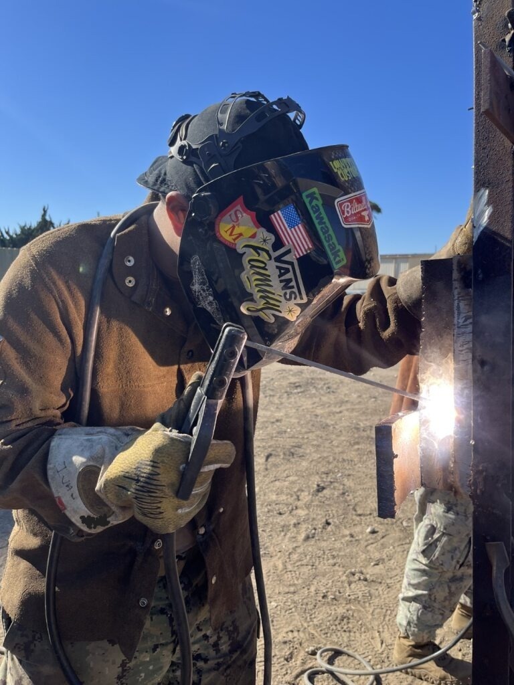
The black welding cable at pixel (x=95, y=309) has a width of 16 millimetres.
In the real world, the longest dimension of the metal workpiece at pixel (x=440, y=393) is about 308 millimetres.
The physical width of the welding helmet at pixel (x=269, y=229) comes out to 270 millimetres.
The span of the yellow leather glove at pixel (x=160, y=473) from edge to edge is 120 millimetres.
